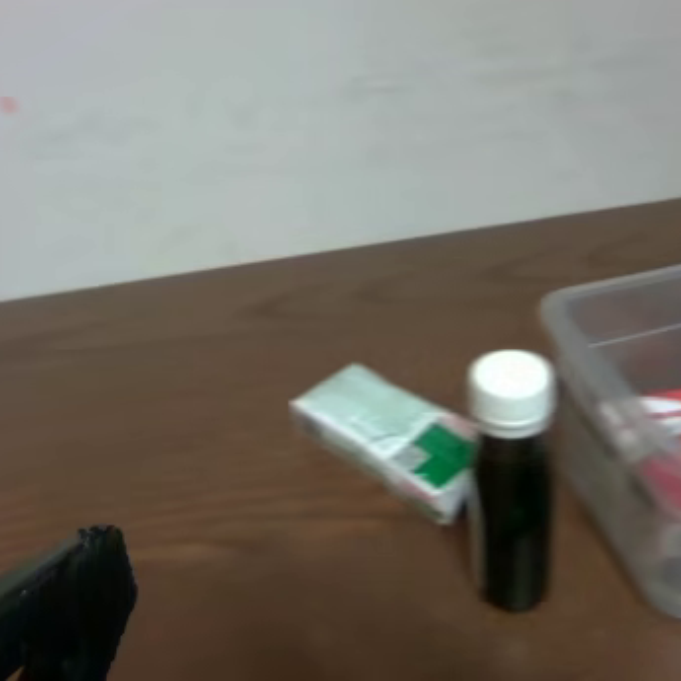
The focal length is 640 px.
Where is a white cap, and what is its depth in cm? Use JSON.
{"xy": [508, 376], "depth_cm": 23.2}
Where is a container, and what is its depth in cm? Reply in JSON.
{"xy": [680, 326], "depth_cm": 33.9}
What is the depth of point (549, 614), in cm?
27.1
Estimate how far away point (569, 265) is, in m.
0.554
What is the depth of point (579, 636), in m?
0.261
